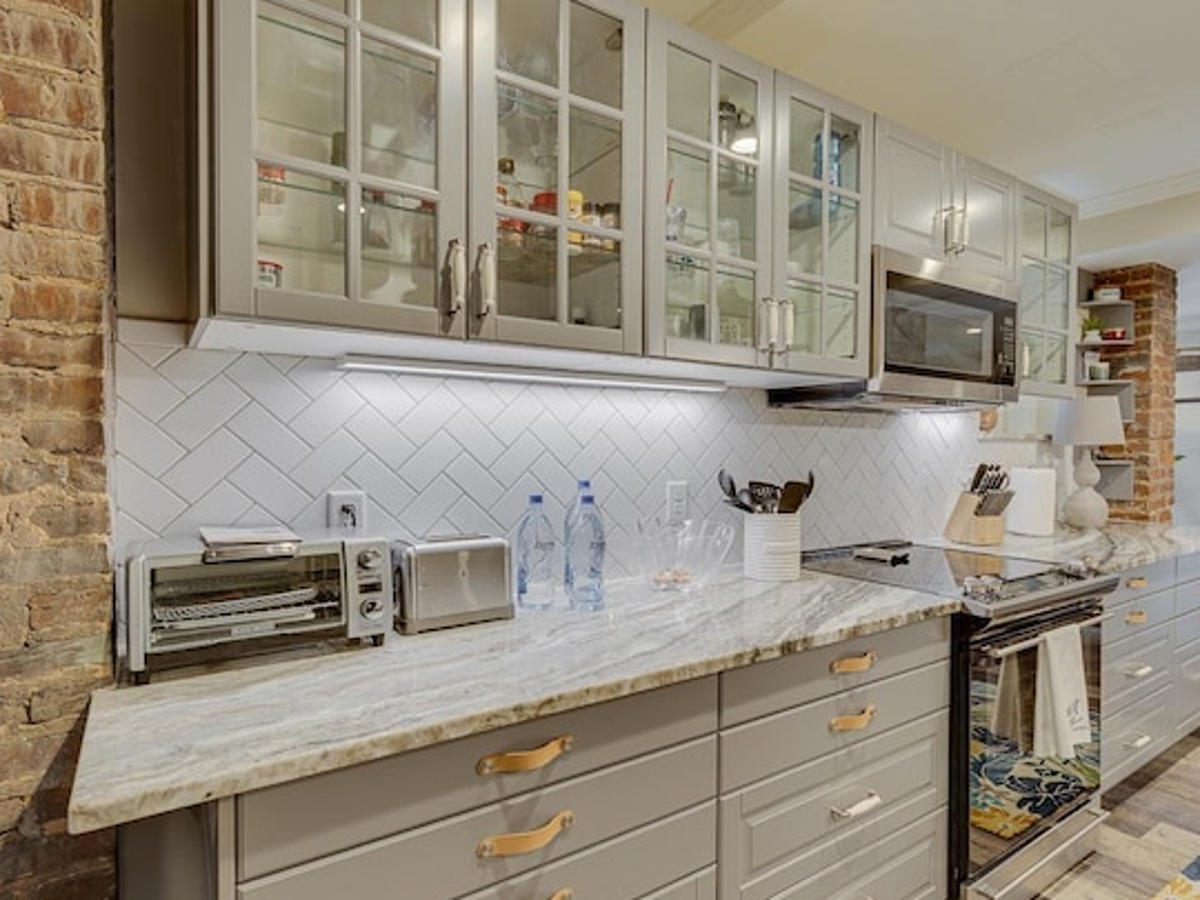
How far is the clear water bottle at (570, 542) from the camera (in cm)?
186.9
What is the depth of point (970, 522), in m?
2.848
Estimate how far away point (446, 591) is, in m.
1.480
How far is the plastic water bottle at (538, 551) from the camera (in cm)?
179.8
